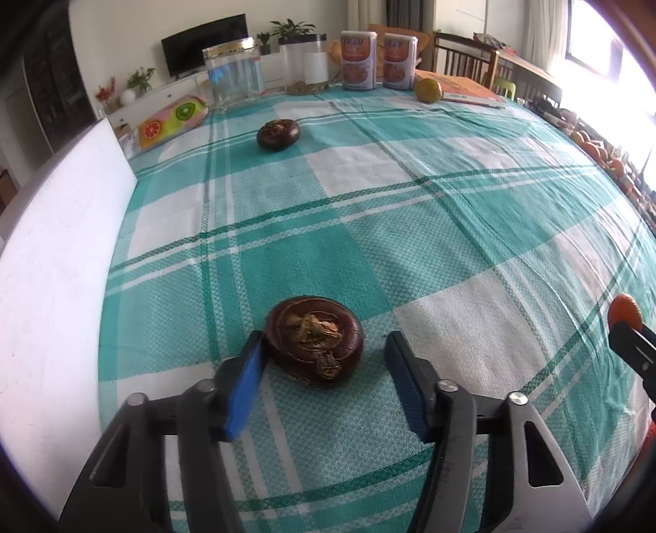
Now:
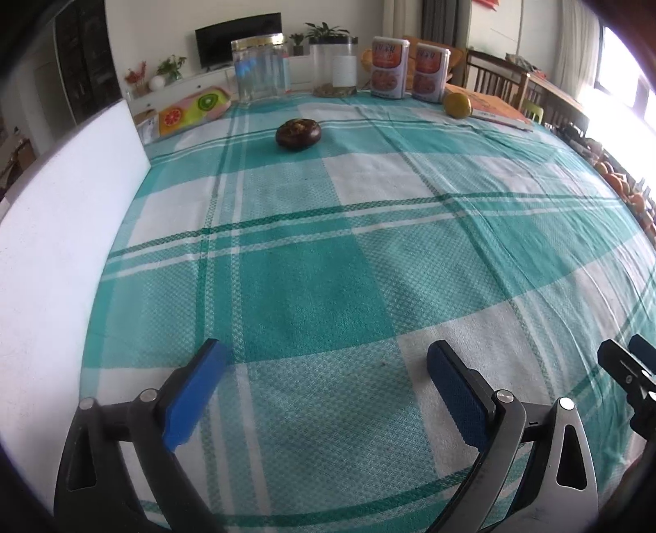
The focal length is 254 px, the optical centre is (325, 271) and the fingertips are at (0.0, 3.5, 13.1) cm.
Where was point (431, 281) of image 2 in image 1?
[419, 257]
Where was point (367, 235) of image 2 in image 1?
[355, 222]
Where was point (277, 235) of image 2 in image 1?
[272, 231]
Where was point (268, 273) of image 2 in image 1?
[269, 267]
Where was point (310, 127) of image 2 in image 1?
[289, 127]
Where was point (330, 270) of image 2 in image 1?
[325, 257]
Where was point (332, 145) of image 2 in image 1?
[311, 141]
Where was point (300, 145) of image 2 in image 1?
[281, 145]
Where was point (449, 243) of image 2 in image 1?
[431, 222]
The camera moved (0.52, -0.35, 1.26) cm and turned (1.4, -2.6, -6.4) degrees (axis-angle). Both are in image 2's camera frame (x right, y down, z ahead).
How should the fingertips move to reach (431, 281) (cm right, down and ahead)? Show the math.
Same point in image 1: (419, 257)
Lens distortion: small
Corrected for the turn = (419, 257) rotated by (-1.4, 2.6, 6.4) degrees = (433, 274)
Parallax in y = 274 - 281 = -7 px, too small to triangulate
Depth ~ 13.8 cm
Right of the camera ~ 6.2 cm
Down from the camera ~ 0.5 cm
Offset = (right, down, depth) - fingertips = (6.2, 0.5, 13.8) - (0.0, 3.5, 13.1) = (6.2, -3.0, 0.7) cm
Between the fingers? no
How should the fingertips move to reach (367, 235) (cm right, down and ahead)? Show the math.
Same point in image 1: (355, 222)
Lens distortion: small
Corrected for the turn = (355, 222) rotated by (-1.4, 2.6, 6.4) degrees = (372, 232)
Parallax in x = 372 - 367 = 5 px, too small to triangulate
Depth ~ 15.9 cm
Right of the camera = (x - centre x) * depth / focal length = (367 - 325) * 15.9 / 254 = 2.6 cm
Down from the camera = (y - centre y) * depth / focal length = (235 - 271) * 15.9 / 254 = -2.3 cm
Offset = (right, down, depth) - fingertips = (2.6, -2.3, 15.9) - (0.0, 3.5, 13.1) = (2.6, -5.8, 2.8) cm
Between the fingers? no
